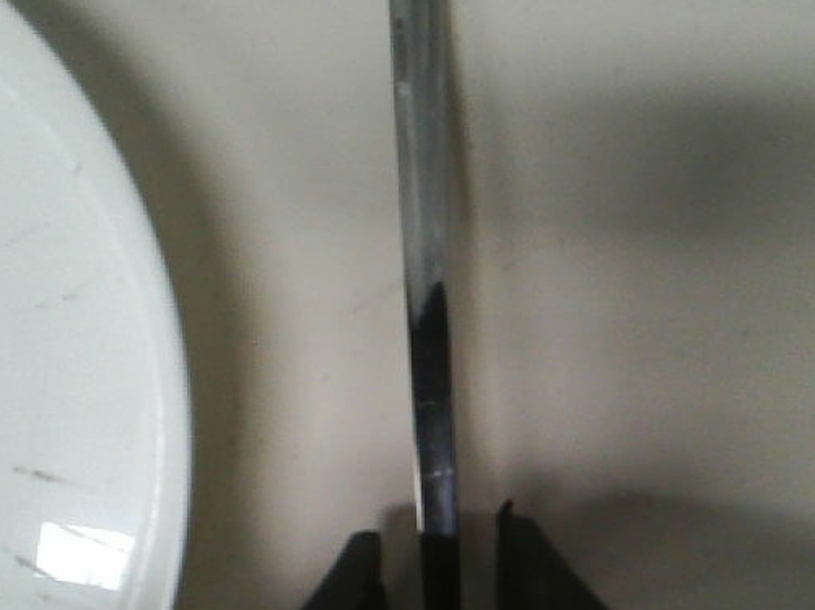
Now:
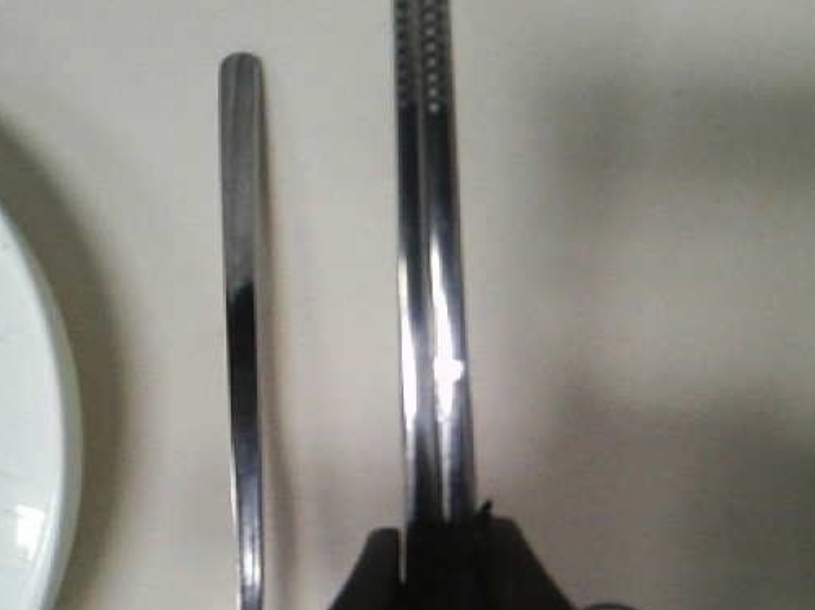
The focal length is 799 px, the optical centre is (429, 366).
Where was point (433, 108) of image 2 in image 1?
moved
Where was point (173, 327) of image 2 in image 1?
[314, 283]
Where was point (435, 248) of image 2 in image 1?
moved
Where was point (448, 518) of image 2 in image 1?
moved
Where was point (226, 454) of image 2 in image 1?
[390, 458]
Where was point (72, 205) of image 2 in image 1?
[174, 115]
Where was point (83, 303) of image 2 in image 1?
[189, 249]
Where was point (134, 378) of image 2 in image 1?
[259, 352]
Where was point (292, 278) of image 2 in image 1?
[483, 217]
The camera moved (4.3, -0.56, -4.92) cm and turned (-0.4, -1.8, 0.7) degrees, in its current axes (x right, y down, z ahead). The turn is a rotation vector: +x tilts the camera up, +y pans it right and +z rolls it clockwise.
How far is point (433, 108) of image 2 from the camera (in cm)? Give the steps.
Same point in image 1: it moved, so can't triangulate
Estimated depth ≈ 10.6 cm
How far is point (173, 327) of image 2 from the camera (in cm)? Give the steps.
Same point in image 1: (314, 283)
Lens distortion: small
With the camera's turn undone = (314, 283) rotated by (0.4, 1.8, -0.7) degrees = (338, 279)
Shift in x = 338 - 173 = 165 px
Pixels from centre = 338 - 429 = -91 px
Depth = (focal length × move right - pixels from centre × move ahead) / shift = (799 × 4.3 - (-91) × (-4.92)) / 165 = (3435.7 - 447.72) / 165 = 2987.98 / 165 = 18.1 cm
